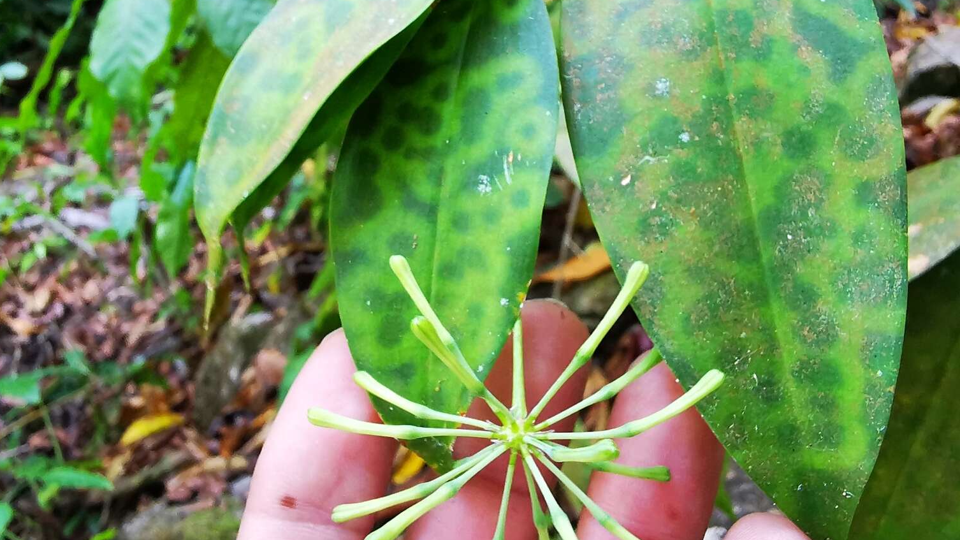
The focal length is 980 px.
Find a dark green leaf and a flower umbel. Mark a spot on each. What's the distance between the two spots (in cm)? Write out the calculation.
Dark green leaf: pixel (745, 146), depth ≈ 14.1 cm
Flower umbel: pixel (519, 448), depth ≈ 14.1 cm
Offset in the image plane ≈ 5.4 cm
Depth offset = 14.1 − 14.1 = 0.0 cm
Distance = √(offset in the image plane² + depth offset²) = √(5.4² + 0.0²) = 5.4 cm
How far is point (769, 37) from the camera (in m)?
0.142
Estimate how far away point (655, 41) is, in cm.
14.4
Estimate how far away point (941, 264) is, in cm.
19.1
